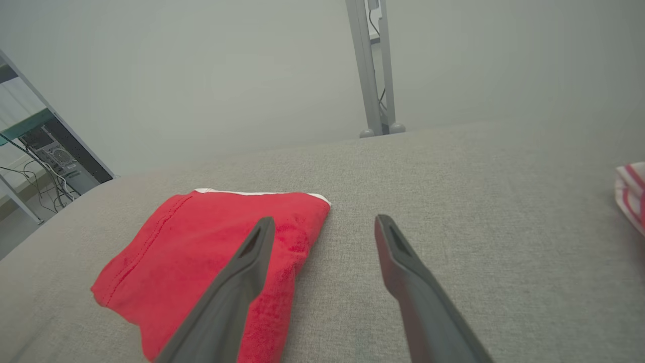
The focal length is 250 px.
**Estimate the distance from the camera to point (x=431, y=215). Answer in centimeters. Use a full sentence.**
The photo places point (x=431, y=215) at a depth of 20.9 centimetres.

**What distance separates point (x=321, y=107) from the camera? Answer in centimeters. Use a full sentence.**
The range from the camera to point (x=321, y=107) is 62.1 centimetres.

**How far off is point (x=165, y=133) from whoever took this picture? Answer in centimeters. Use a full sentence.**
The depth of point (x=165, y=133) is 75.4 centimetres.

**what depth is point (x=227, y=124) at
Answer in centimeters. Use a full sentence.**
In this image, the depth of point (x=227, y=124) is roughly 69.9 centimetres.

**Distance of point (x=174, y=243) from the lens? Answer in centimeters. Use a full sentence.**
The distance between the lens and point (x=174, y=243) is 19.6 centimetres.

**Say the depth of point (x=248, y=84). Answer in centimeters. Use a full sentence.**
Relative to the camera, point (x=248, y=84) sits at a depth of 61.3 centimetres.

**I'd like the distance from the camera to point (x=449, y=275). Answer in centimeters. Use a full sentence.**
From where the picture was taken, point (x=449, y=275) is about 16.6 centimetres away.

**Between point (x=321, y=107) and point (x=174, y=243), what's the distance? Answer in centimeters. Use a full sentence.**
Measured point to point, point (x=321, y=107) and point (x=174, y=243) are 49.9 centimetres apart.

